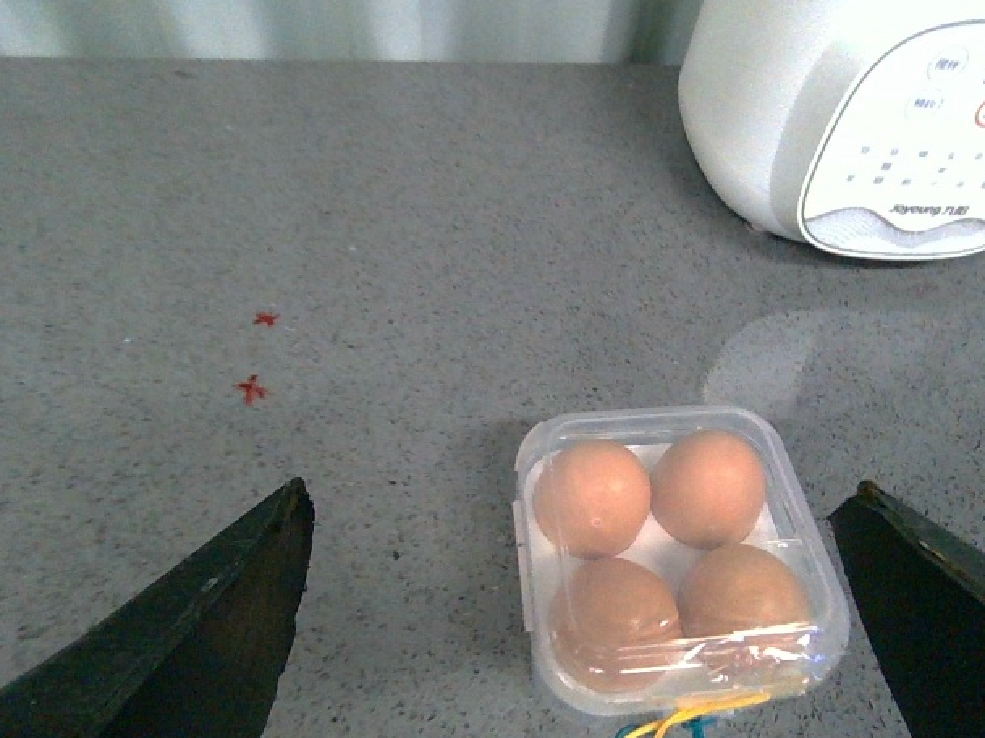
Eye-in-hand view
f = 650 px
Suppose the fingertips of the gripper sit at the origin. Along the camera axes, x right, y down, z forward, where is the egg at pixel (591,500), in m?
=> (0.016, 0.023, 0.117)
